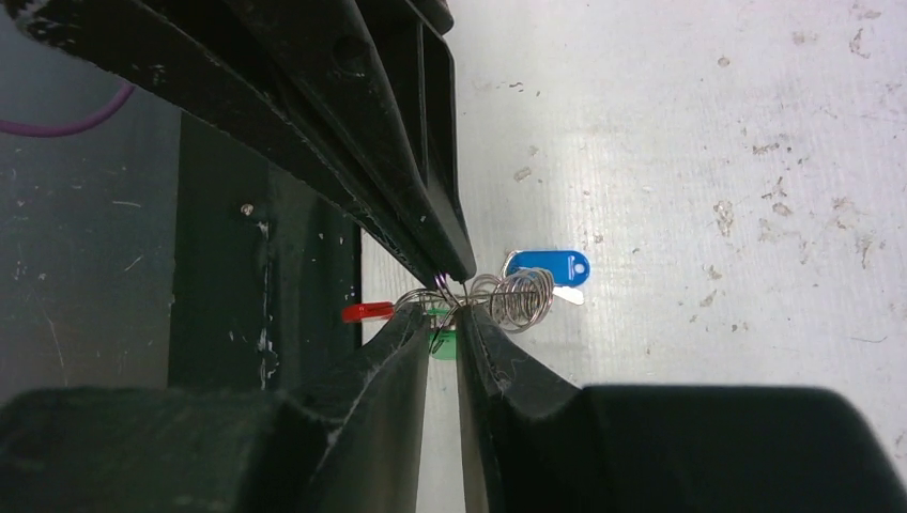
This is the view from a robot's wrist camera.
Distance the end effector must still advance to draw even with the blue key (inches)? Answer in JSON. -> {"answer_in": 3.8}
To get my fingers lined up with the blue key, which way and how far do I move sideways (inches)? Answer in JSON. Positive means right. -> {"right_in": 2.9}
